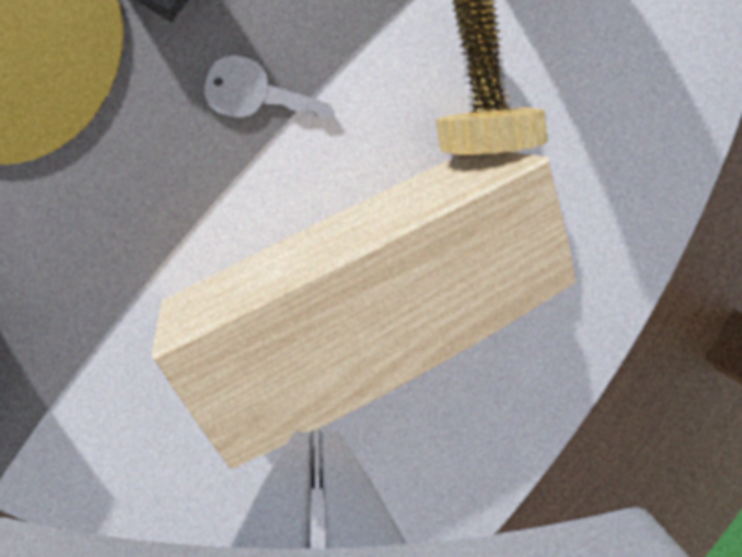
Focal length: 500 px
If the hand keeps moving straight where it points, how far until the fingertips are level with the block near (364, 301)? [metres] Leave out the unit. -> 0.051
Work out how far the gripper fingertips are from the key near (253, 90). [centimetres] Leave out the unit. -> 13.7
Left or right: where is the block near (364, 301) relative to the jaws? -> right
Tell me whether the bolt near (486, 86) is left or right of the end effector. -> right
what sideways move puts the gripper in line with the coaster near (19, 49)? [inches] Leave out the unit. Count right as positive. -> -4.7
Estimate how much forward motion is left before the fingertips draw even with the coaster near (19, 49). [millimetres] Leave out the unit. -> 62
